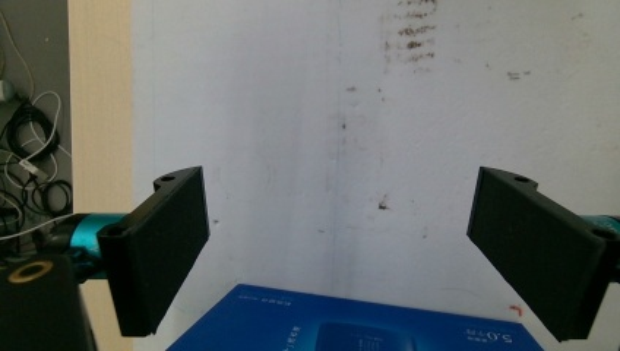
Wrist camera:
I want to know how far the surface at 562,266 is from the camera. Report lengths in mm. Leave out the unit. 70
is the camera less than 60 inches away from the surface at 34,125 Yes.
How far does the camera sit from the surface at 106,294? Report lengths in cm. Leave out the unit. 33.9
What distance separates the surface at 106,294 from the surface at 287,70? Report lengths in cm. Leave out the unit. 30.5
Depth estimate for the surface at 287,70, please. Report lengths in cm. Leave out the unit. 27.7
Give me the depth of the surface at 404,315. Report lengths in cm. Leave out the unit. 25.5
